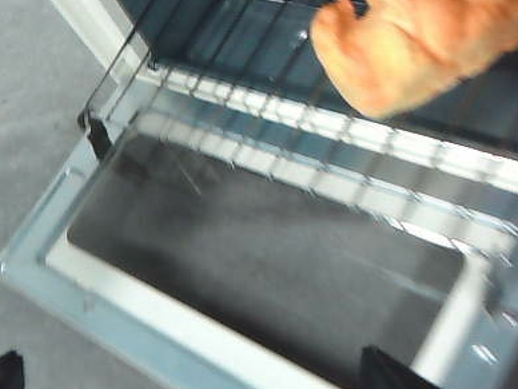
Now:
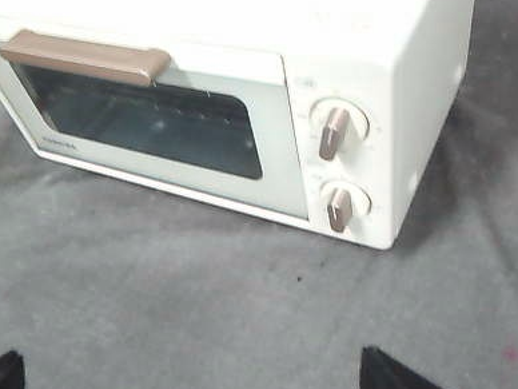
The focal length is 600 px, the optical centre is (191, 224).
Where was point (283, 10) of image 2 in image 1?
out of view
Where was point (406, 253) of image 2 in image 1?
out of view
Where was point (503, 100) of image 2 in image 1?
out of view
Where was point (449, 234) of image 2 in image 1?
out of view
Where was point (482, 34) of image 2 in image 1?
out of view
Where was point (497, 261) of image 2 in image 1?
out of view
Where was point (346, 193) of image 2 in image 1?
out of view
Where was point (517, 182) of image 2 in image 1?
out of view
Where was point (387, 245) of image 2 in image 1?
out of view
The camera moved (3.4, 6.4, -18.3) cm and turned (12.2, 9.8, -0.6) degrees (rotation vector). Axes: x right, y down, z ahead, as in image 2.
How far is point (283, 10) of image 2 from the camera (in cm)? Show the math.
Match in image 1: out of view, so can't triangulate
Depth ≈ 36.3 cm
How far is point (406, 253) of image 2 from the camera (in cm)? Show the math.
Match in image 1: out of view, so can't triangulate
Depth ≈ 47.6 cm
